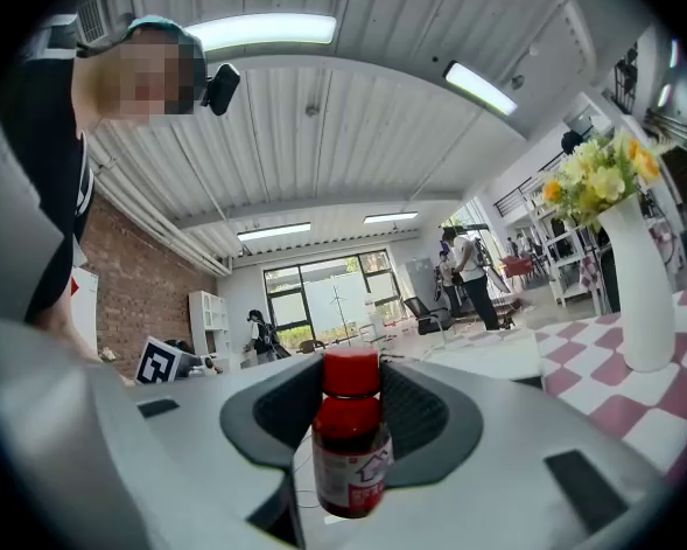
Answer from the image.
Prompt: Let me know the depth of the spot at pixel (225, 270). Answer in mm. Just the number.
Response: 3636

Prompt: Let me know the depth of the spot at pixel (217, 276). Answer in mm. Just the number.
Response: 3895

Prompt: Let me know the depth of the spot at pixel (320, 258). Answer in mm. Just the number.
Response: 4587

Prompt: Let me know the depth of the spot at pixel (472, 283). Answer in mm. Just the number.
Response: 2077

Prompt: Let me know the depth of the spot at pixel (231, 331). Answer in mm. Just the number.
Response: 3761

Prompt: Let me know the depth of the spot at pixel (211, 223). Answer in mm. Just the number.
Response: 2338

